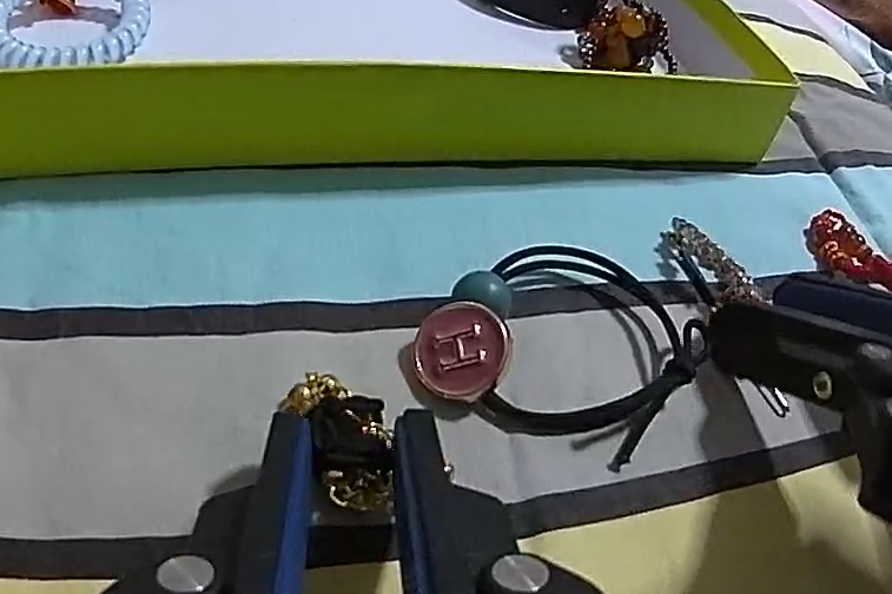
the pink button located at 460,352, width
2.0 cm
